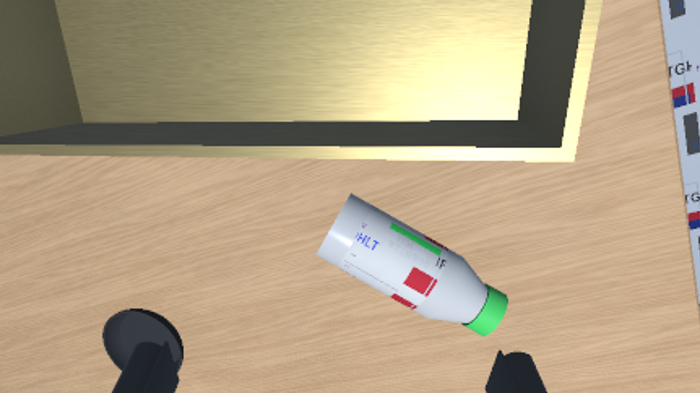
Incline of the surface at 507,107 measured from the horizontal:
0 deg
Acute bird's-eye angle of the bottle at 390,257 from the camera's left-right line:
28 deg
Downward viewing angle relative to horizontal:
71 deg
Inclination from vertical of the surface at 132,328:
90 deg
